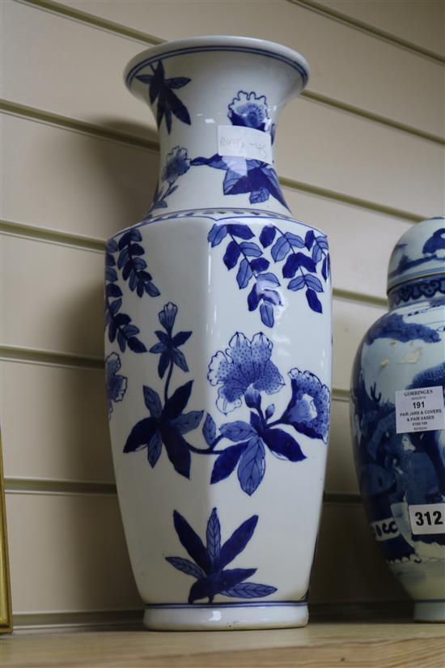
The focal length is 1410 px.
What's the camera depth reading for the vase foot seen at 225,617? Reply in plain English. It's roughly 993 mm from the lens.
How far does the camera sit from the surface at 184,197? Reply in plain English. 1068 mm from the camera.
Q: distance between the vase neck seen at 218,120 and the vase foot seen at 225,617? Reply in plain English. It comes to 378 mm.
Camera-to-vase neck seen at 218,120 range? Reply in plain English. I'd say 1091 mm.
From the camera's point of view, which is nearer: the tall blue and white vase seen at 218,348 or the surface at 391,43? Reply in plain English. The tall blue and white vase seen at 218,348 is in front.
What's the distance between the tall blue and white vase seen at 218,348 and the flared vase rim seen at 219,46? Reply in plain English. 243 mm or so.
Is the surface at 231,565 nearer than 2000 mm to the camera or not? Yes or no? yes
The flared vase rim seen at 219,46 is how far from the camera? Reply in plain English. Roughly 1081 mm.
